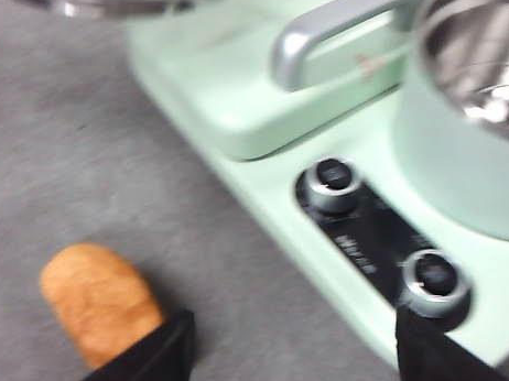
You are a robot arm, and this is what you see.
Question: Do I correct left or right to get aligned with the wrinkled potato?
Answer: left

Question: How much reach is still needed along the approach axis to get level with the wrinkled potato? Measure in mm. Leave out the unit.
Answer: 142

